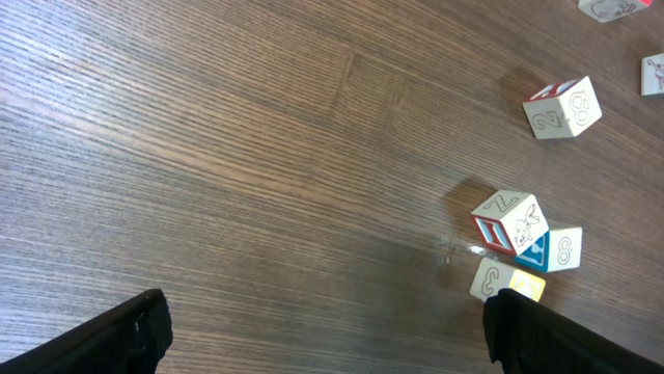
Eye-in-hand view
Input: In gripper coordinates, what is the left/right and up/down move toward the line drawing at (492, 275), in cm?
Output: 10.9 centimetres right; 8.3 centimetres down
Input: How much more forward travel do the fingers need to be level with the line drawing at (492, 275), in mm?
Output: 109 millimetres
